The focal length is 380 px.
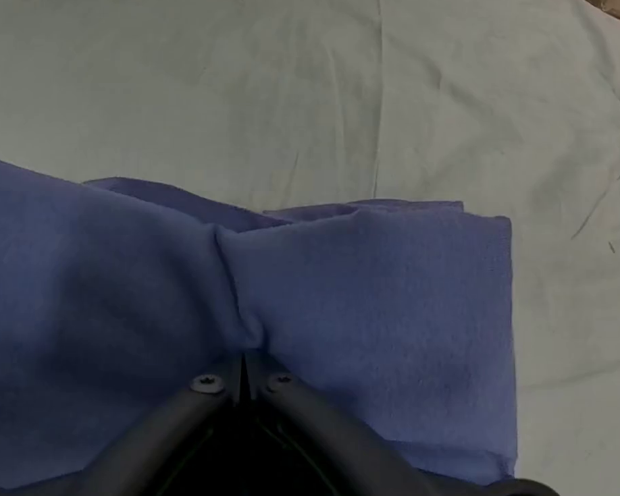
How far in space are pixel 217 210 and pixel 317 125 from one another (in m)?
0.078

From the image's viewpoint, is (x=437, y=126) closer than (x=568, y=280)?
No

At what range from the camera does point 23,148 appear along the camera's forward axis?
0.553 ft

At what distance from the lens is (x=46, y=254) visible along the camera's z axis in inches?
3.75

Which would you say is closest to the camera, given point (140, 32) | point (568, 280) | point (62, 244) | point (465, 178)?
point (62, 244)

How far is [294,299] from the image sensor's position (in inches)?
4.17

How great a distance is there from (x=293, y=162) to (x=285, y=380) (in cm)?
11.0

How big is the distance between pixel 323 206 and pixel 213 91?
0.102m

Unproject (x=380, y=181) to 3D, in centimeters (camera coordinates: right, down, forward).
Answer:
(3.2, -3.0, 17.2)

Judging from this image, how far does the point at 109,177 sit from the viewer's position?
0.162 m

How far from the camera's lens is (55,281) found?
0.094 meters

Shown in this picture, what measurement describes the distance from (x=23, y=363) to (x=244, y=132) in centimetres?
14.3

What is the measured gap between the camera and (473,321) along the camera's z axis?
10.7 cm

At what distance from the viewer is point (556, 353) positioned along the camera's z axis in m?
0.132

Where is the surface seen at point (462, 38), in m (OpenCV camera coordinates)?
(0.129, -0.161, 0.264)

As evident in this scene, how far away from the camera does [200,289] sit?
0.354ft

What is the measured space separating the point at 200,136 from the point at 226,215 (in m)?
0.062

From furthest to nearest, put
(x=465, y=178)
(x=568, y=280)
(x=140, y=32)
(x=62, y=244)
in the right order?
(x=140, y=32), (x=465, y=178), (x=568, y=280), (x=62, y=244)

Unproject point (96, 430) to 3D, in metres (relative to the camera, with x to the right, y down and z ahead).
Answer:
(-0.057, 0.053, 0.089)

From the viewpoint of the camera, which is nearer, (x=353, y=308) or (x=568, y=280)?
(x=353, y=308)

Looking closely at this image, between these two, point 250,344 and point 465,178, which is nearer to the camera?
point 250,344

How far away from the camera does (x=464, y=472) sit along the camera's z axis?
9.9 centimetres

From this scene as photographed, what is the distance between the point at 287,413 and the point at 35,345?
0.072m
